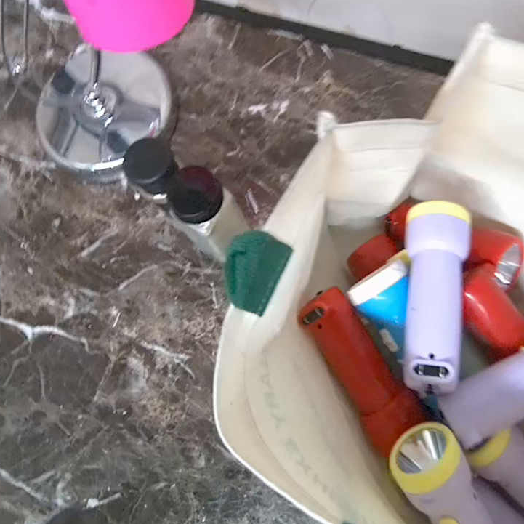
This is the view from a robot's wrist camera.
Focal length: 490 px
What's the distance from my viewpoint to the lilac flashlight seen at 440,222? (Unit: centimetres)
34.6
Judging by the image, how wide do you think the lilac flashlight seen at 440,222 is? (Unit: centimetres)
3.6
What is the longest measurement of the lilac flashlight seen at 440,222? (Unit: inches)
4.9
